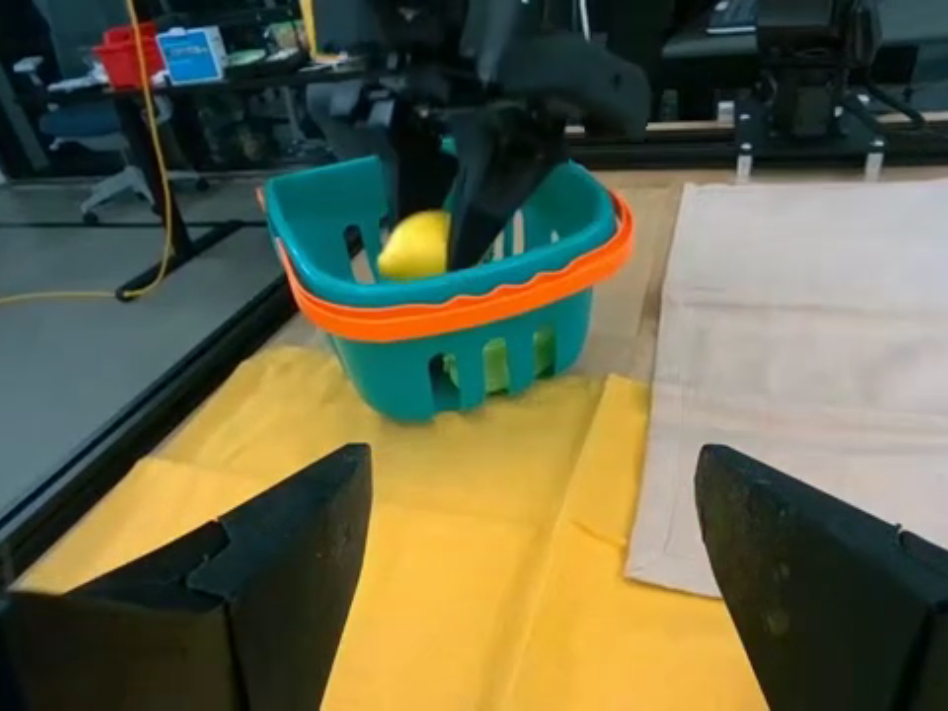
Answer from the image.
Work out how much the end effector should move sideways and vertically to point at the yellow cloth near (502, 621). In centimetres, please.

0.2 centimetres to the left and 11.1 centimetres down.

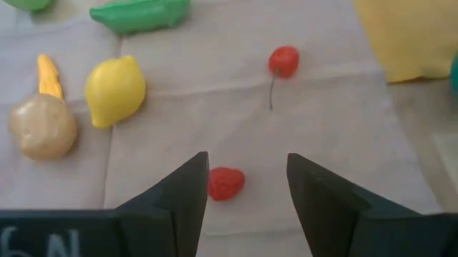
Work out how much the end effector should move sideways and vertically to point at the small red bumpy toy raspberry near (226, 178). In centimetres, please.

1.1 centimetres to the left and 3.5 centimetres down.

